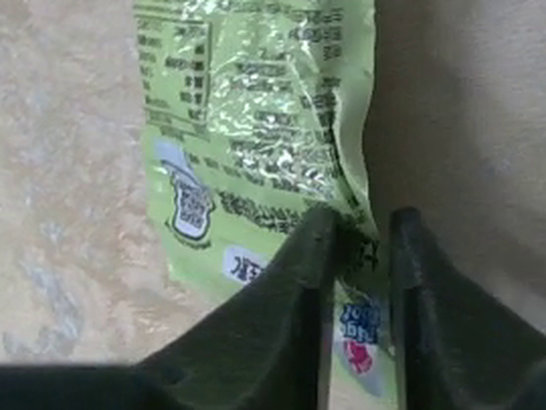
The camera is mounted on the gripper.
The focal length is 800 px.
Input: Say which is nearer to the lens: the spot at x=249, y=39 or the spot at x=47, y=324.
Output: The spot at x=249, y=39 is the nearer one.
Input: Report the depth value at the spot at x=423, y=247. Roughly is fine.
Output: Estimated at 12 cm.
Input: Straight-line distance, the spot at x=423, y=247 to the spot at x=249, y=39? Roughly is fine.
Output: It's about 6 cm.
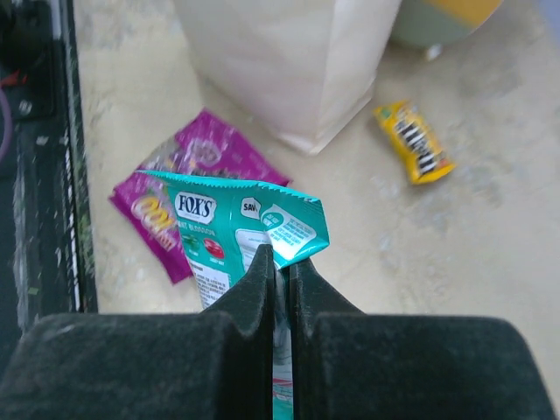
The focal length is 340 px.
Input: Say which is nearer to the lens: the spot at x=271, y=73 or the spot at x=100, y=86.
Output: The spot at x=271, y=73 is the nearer one.
Input: Report the depth value at the spot at x=462, y=73. Roughly is fine.
Output: Estimated at 50 cm.
Input: Straight-line distance, the spot at x=462, y=73 to the spot at x=271, y=73? Roughly is fine.
Output: It's about 34 cm.
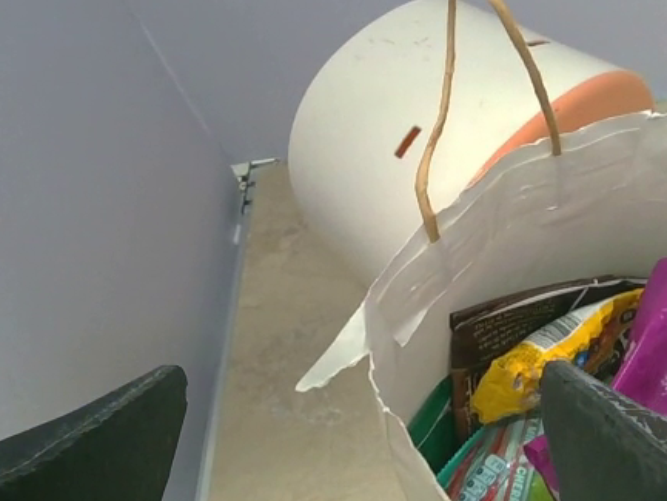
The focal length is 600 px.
Input: Say which is nearer to the lens: the spot at x=31, y=171 or the spot at x=513, y=453.
Output: The spot at x=513, y=453 is the nearer one.
Input: Report the depth value at the spot at x=478, y=48. Roughly is fine.
Output: Estimated at 39 cm.
Input: Straight-line distance, the spot at x=392, y=199 to the spot at x=353, y=42? Roughly is fine.
Output: It's about 13 cm.
